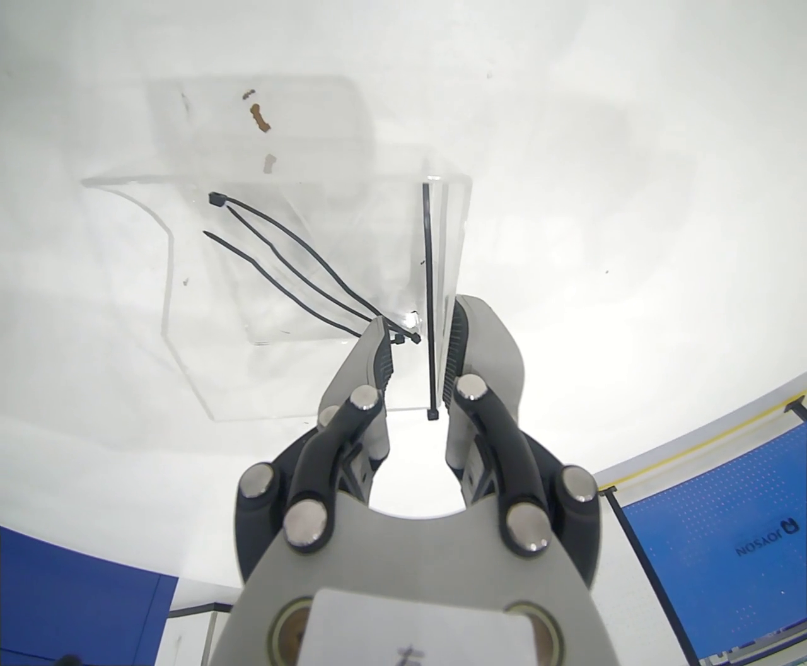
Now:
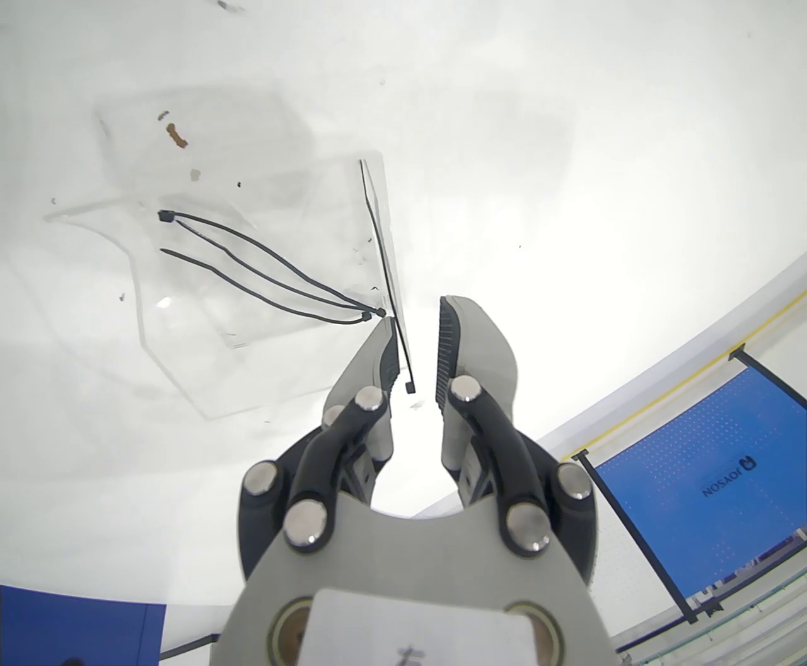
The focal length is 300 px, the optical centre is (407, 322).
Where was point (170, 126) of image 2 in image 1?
[254, 107]
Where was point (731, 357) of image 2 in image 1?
[788, 409]
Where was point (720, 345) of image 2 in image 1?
[778, 396]
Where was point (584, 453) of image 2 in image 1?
[612, 489]
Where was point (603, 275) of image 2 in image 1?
[693, 314]
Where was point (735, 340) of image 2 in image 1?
[794, 391]
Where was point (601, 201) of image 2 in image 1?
[708, 231]
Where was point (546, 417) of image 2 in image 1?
[595, 457]
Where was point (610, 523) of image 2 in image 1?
[630, 566]
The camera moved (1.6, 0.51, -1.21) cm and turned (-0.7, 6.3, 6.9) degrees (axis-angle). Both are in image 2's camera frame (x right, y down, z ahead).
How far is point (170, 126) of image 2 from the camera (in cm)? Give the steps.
Match in image 1: (254, 107)
Lens distortion: too large to triangulate
Estimated depth ≈ 9.3 cm
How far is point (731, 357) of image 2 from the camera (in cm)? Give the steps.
Match in image 1: (788, 409)
Lens distortion: too large to triangulate
Estimated depth ≈ 225.9 cm
